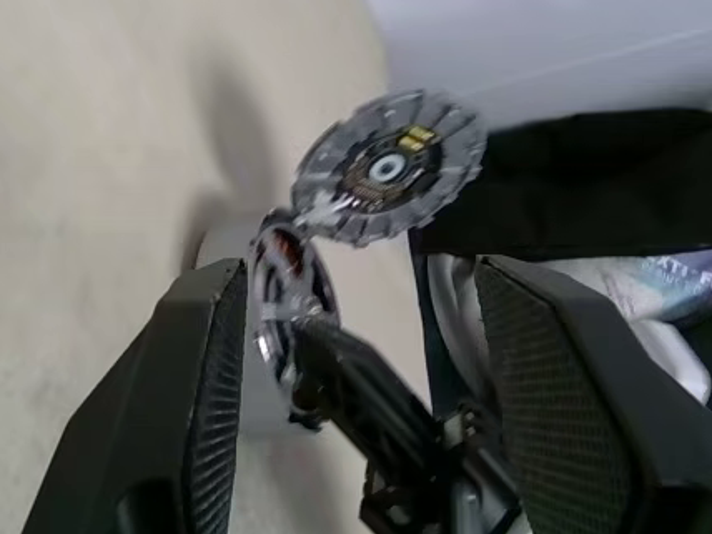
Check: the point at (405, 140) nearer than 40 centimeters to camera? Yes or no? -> Yes.
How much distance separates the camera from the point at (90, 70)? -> 20.6 centimeters.
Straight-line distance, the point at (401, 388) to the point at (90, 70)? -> 16.5 centimeters.
